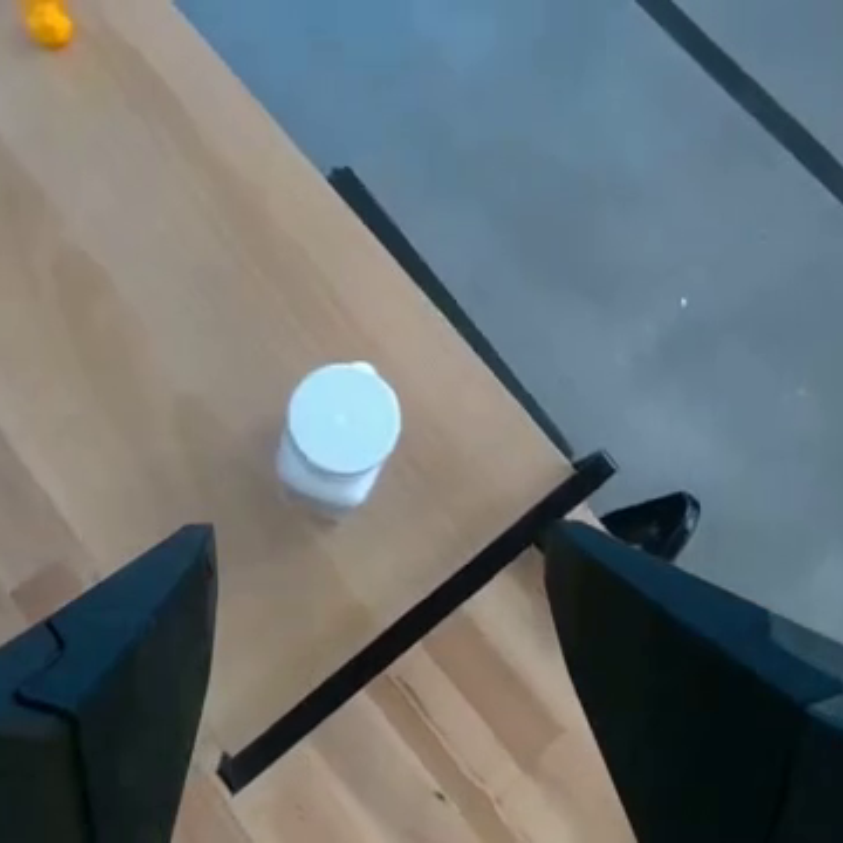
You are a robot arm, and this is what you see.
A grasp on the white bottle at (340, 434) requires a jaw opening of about 3.7 cm.
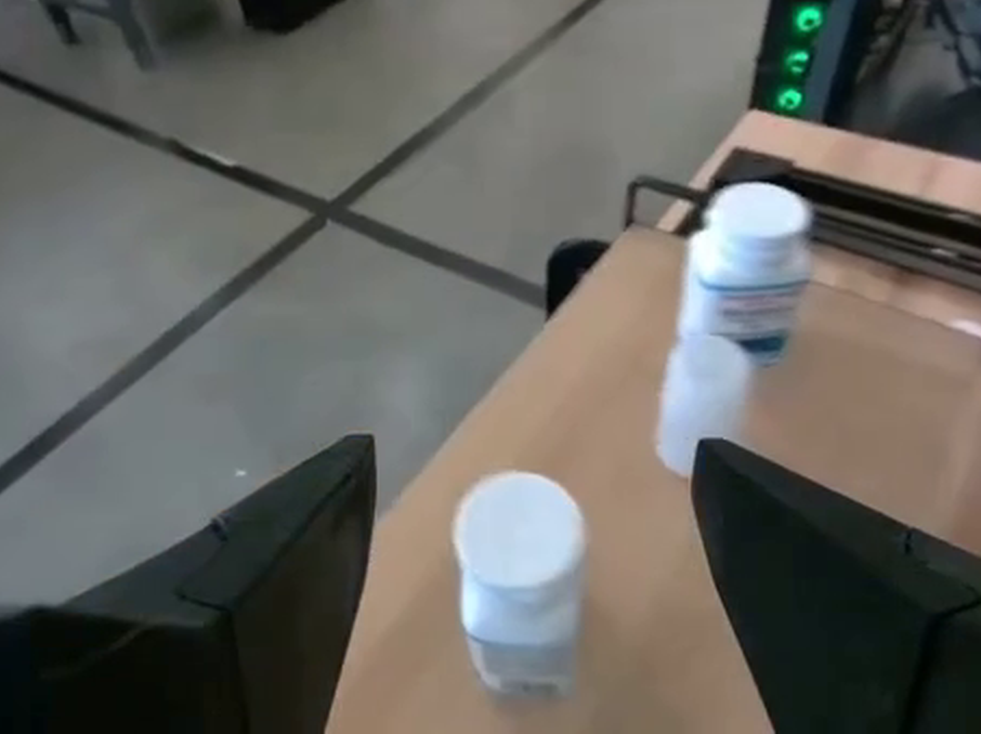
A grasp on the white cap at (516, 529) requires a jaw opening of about 3.9 cm.
